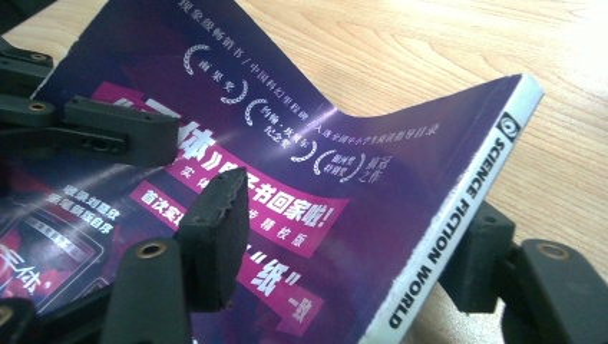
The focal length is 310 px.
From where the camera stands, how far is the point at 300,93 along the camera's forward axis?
0.476ft

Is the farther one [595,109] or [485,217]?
[595,109]

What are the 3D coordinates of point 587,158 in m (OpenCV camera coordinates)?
(0.109, -0.006, 0.119)

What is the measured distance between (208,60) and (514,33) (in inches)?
6.18

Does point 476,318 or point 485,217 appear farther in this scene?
point 476,318

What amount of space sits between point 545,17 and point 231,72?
0.166 meters

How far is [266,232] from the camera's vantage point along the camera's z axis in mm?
115

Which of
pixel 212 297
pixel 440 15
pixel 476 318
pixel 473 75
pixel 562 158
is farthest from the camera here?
pixel 440 15

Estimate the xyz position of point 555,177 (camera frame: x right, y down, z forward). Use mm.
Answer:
(97, 2, 118)

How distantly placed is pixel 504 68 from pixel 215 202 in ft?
0.509

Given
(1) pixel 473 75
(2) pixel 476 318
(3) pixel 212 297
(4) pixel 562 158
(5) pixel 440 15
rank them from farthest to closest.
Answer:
(5) pixel 440 15, (1) pixel 473 75, (4) pixel 562 158, (2) pixel 476 318, (3) pixel 212 297

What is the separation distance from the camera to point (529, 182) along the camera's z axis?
119 millimetres

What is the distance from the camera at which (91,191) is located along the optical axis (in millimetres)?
133

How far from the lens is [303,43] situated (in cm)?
20.0

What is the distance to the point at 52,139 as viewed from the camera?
0.364ft

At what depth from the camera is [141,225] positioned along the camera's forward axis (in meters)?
0.127

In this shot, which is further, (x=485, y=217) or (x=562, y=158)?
(x=562, y=158)

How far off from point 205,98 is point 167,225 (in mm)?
58

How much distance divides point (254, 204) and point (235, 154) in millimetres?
29

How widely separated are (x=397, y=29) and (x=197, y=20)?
0.119 meters

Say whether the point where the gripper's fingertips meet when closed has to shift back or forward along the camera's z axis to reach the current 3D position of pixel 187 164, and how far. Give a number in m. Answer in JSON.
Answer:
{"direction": "forward", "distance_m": 0.027}

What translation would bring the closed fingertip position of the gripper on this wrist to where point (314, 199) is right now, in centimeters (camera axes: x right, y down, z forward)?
(-0.5, 0.2, 0.1)

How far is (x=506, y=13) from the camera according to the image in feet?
0.564

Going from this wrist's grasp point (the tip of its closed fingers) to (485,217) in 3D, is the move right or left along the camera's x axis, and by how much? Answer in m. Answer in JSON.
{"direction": "right", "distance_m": 0.033}

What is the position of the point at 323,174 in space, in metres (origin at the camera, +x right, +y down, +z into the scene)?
(0.008, 0.001, 0.120)

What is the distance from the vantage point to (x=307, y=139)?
140 mm

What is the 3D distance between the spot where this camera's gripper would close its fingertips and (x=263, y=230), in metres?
0.027
